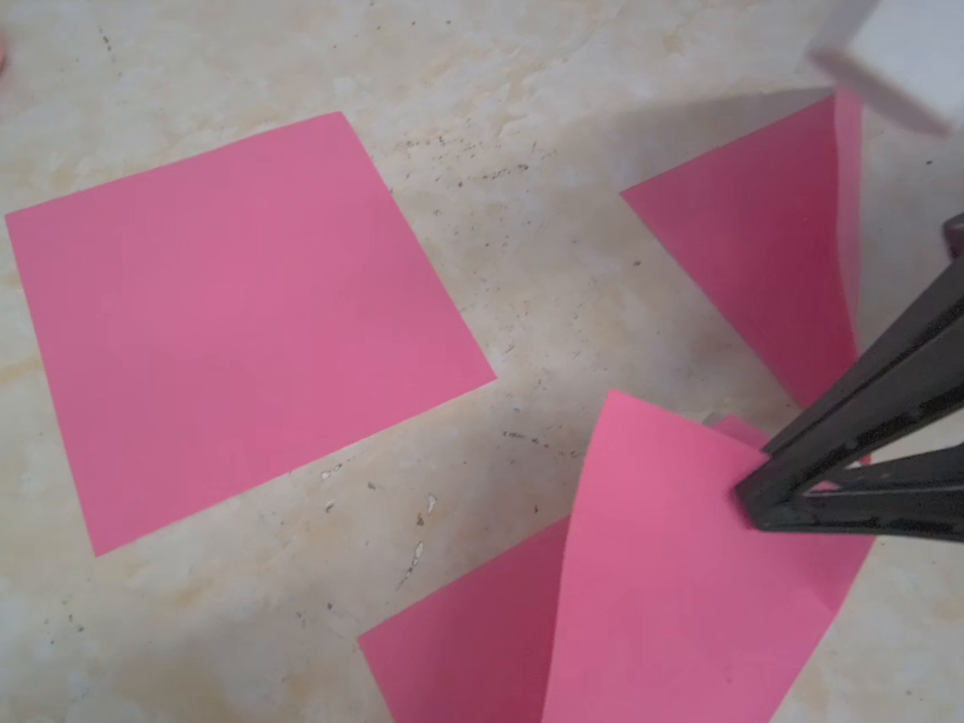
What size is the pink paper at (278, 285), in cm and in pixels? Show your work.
Actual size ≈ 18.3 cm
Opposite edges: (50, 386), (410, 228)
Size in the image = √((410 − 50)² + (386 − 228)²) = 393 px
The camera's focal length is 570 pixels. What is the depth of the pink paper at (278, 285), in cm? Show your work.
Depth = focal length × actual size ÷ size in the image = 570 × 18.3 ÷ 393 = 26.5 cm
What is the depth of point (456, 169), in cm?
31.2
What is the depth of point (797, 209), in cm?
31.7
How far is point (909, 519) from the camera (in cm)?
15.1
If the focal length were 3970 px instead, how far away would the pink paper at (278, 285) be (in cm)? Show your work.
Depth = focal length × actual size ÷ size in the image = 3970 × 18.3 ÷ 393 = 184.9 cm
